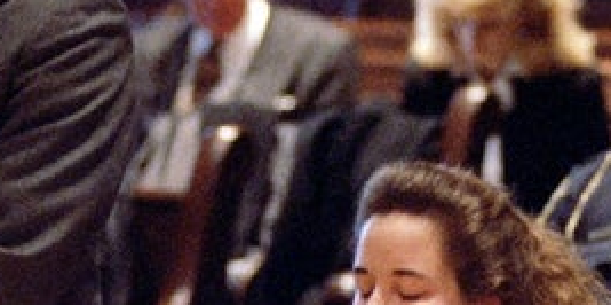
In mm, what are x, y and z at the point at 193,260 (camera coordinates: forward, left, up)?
(9737, 221, -212)

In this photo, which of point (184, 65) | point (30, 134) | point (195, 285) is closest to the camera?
point (30, 134)

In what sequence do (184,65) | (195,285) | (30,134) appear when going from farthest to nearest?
(184,65), (195,285), (30,134)

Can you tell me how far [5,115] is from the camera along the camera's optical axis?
519 cm

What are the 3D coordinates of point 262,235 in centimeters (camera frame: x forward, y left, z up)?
(1068, 9, -18)

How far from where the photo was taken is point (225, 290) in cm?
989

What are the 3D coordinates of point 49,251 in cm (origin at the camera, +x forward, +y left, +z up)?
(507, 26, -10)

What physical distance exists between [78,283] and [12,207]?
0.23m

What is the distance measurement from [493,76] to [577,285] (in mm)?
5477

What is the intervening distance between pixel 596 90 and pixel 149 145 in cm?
131

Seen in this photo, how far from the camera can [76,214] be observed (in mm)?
5134

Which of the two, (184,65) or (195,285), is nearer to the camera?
(195,285)

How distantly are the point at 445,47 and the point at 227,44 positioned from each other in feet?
3.62

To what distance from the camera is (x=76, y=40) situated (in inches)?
205

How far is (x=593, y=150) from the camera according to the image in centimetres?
1025

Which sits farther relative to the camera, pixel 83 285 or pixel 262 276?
pixel 262 276

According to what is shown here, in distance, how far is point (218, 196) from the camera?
972cm

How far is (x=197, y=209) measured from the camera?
31.9 feet

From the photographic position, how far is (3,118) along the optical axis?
17.0ft

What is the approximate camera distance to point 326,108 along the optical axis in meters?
11.4

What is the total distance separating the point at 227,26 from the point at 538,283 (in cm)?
672

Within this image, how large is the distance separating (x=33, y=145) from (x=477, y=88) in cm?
468

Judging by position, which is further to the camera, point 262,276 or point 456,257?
point 262,276
